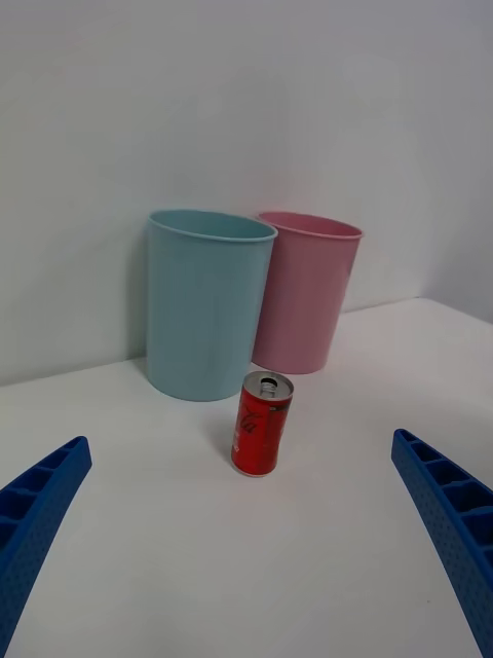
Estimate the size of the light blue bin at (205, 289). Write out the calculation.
Physical size ~ 26.4 cm
Edges: (193, 399), (214, 213)
Size in pixels = sqrt((214 - 193)**2 + (399 - 213)**2) = 187 px
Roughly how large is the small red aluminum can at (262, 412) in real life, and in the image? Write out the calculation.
Physical size ~ 10.9 cm
Edges: (249, 474), (271, 372)
Size in pixels = sqrt((271 - 249)**2 + (474 - 372)**2) = 104 px
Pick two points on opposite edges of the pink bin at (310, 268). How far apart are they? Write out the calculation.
Physical size ~ 26.5 cm
Edges: (292, 372), (312, 216)
Size in pixels = sqrt((312 - 292)**2 + (372 - 216)**2) = 157 px
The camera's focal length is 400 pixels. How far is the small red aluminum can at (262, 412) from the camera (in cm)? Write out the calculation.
Depth = focal length * physical size / size in pixels = 400 * 10.9 / 104 = 41.9 cm
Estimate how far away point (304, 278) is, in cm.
56.6
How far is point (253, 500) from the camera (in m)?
0.394
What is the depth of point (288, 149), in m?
0.628
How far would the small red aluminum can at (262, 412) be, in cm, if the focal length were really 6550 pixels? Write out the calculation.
Depth = focal length * physical size / size in pixels = 6550 * 10.9 / 104 = 686.5 cm
